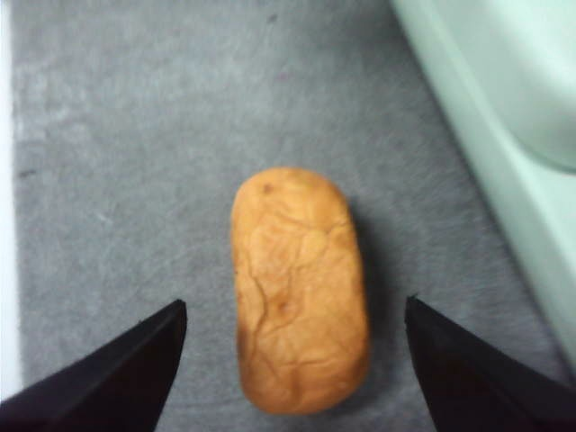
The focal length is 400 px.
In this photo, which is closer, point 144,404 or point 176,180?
point 144,404

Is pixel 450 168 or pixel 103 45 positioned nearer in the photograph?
pixel 450 168

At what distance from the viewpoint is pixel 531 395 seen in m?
0.07

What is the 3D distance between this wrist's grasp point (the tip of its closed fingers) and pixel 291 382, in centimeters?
2.4

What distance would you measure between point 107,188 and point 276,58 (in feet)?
0.38

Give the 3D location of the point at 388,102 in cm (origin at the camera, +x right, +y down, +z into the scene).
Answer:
(4.9, -5.9, 21.5)

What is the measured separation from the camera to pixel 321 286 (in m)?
0.14

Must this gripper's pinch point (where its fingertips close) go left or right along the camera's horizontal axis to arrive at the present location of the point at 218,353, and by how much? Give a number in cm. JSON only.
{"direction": "left", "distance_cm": 3.4}

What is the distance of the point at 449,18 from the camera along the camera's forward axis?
6.04 inches

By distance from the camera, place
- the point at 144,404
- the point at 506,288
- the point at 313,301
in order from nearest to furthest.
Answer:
the point at 144,404, the point at 313,301, the point at 506,288

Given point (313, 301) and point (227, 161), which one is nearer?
point (313, 301)

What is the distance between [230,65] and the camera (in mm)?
229

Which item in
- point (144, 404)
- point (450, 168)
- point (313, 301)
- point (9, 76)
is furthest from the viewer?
point (9, 76)

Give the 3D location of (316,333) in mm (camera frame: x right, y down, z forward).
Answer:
(7, 38, 131)

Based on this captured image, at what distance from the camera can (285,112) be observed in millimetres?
216

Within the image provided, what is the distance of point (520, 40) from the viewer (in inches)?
4.84

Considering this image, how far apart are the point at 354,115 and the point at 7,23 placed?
8.73 inches

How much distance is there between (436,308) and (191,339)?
0.348 feet

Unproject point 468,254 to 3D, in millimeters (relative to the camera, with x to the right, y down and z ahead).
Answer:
(78, 18, 183)

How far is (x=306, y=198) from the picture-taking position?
5.99 inches

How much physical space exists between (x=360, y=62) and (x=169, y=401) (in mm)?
192

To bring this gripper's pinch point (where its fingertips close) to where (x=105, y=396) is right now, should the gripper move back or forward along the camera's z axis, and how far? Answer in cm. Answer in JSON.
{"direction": "back", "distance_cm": 4.3}

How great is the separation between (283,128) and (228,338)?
0.11 m

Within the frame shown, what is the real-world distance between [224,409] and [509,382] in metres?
0.12

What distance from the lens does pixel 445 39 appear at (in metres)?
0.16

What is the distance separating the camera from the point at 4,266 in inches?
7.56

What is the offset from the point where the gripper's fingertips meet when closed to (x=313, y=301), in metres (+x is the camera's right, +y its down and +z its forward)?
(0.005, -0.001, 0.011)
